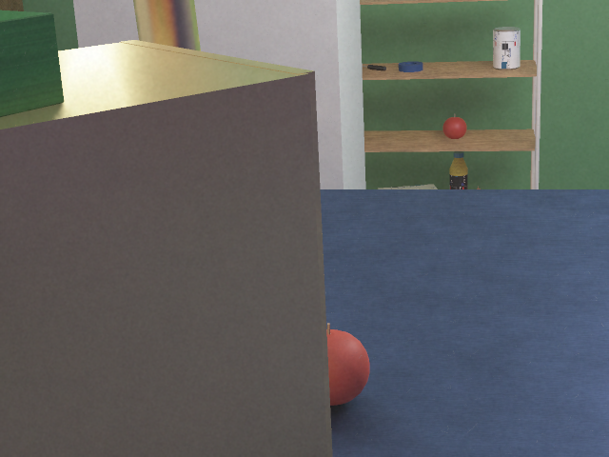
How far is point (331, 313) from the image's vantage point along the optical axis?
1144 mm

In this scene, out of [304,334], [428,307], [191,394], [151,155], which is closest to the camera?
[151,155]

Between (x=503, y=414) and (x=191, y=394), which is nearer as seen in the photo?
(x=191, y=394)

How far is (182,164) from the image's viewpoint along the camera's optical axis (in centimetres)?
70.4

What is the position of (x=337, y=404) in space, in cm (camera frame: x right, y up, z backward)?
(2.9, -15.6, -92.9)

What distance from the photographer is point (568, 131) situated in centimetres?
328.0

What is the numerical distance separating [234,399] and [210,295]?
8.7cm

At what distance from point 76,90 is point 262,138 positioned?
13.4 centimetres

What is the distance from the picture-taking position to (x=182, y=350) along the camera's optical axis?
738mm

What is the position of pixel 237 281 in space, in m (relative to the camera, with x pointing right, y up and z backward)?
(-0.048, -0.038, -0.754)

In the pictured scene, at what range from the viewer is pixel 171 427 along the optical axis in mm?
747

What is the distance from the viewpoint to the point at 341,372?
0.910m

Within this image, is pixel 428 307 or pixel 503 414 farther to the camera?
pixel 428 307

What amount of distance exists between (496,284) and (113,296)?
61.5cm

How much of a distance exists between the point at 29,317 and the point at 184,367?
12.7cm

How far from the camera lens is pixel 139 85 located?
742mm

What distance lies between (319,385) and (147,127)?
10.39 inches

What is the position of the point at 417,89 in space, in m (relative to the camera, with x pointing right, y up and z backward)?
(0.357, 0.438, -3.315)

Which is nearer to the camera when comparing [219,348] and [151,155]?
[151,155]

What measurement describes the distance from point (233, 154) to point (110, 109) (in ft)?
0.327

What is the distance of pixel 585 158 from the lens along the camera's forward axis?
329.8 cm

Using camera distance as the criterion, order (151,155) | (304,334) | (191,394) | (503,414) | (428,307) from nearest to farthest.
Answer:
(151,155) → (191,394) → (304,334) → (503,414) → (428,307)

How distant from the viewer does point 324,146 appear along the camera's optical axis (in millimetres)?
2244
